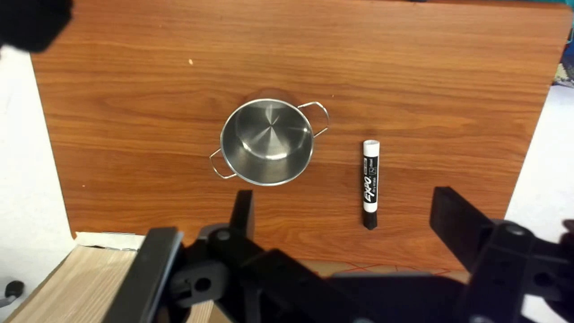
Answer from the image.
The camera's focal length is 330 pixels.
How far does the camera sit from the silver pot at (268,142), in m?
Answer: 0.412 meters
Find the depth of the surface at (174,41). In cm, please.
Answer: 37.4 centimeters
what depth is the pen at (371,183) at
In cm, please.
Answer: 41.0 centimeters
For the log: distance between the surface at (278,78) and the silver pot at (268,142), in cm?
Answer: 8.0 centimeters
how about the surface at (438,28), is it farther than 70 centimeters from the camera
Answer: No
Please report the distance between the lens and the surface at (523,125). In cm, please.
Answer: 39.5 centimeters
